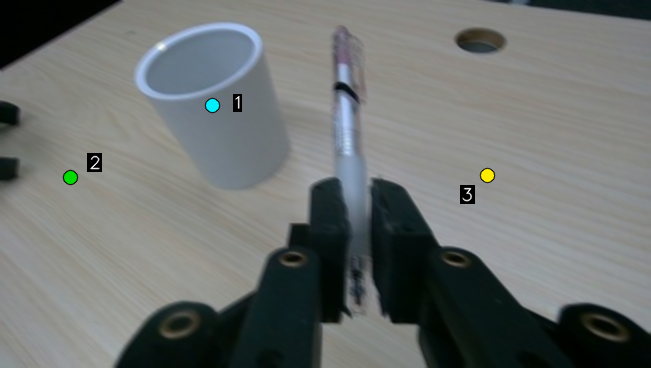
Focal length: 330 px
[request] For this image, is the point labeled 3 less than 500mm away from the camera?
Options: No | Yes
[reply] Yes
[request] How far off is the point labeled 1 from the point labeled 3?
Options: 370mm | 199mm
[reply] 199mm
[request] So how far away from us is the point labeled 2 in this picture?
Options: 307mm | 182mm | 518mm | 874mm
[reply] 307mm
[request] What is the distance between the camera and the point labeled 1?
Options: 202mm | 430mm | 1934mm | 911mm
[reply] 202mm
